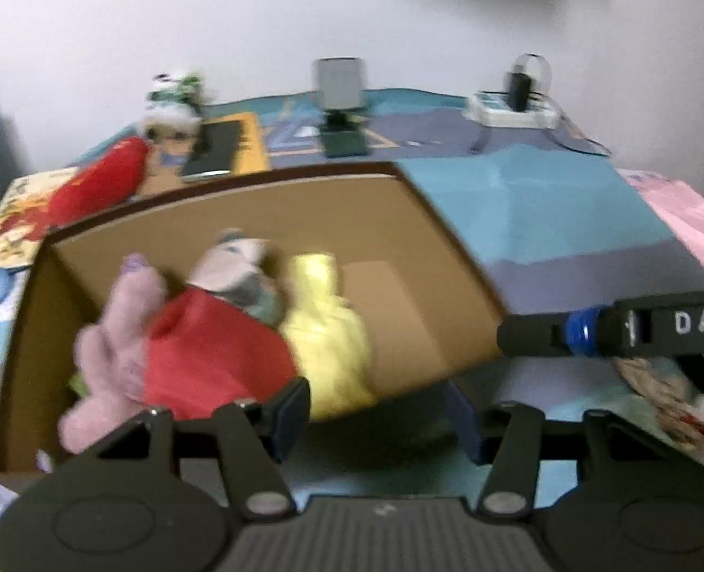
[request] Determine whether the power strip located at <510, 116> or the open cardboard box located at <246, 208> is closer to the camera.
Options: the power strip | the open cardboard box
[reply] the open cardboard box
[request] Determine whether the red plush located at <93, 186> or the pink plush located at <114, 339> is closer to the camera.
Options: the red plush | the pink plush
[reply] the pink plush
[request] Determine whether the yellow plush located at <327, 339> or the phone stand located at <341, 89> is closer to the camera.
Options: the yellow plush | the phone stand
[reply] the yellow plush
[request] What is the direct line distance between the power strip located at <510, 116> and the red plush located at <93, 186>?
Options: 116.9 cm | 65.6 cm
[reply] 65.6 cm
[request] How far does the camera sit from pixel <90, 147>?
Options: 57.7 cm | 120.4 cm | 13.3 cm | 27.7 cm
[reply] 57.7 cm
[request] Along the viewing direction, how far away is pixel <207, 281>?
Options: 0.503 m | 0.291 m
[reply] 0.291 m
